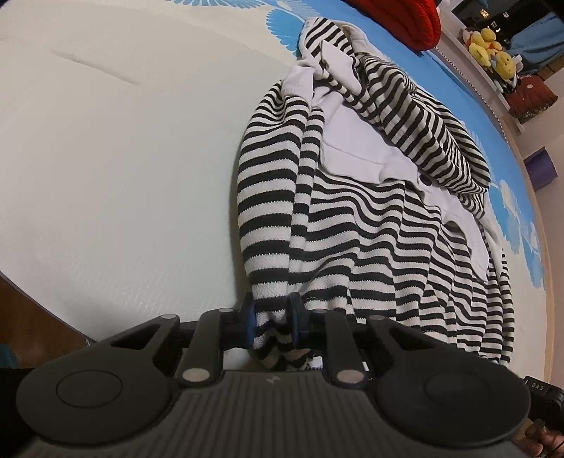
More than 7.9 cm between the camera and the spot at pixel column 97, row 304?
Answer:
Yep
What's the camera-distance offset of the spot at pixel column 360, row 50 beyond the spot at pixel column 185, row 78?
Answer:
Roughly 13.7 cm farther from the camera.
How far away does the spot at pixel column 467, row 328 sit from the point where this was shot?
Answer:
Its depth is about 26.4 cm.
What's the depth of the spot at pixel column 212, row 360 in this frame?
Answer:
Close to 6.7 cm.
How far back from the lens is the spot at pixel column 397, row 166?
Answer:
Estimated at 29.0 cm.
